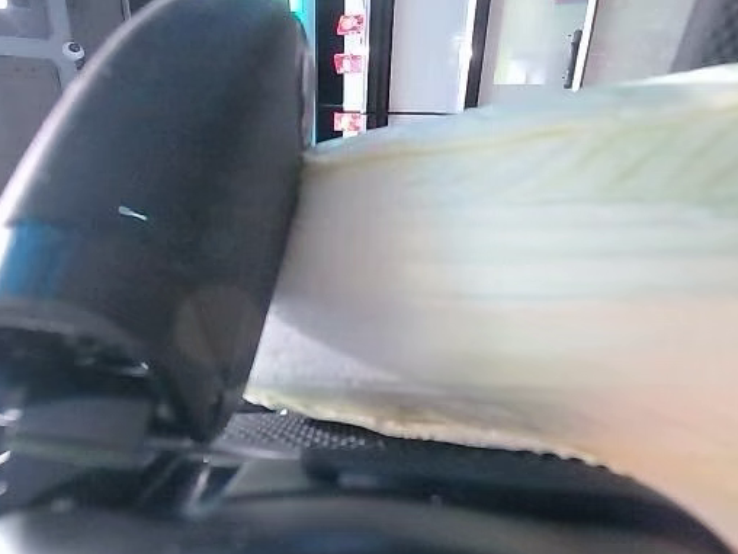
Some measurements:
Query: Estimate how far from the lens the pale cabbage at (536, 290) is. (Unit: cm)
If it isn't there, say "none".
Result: 7.6
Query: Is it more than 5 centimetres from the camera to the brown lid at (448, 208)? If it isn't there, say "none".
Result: none
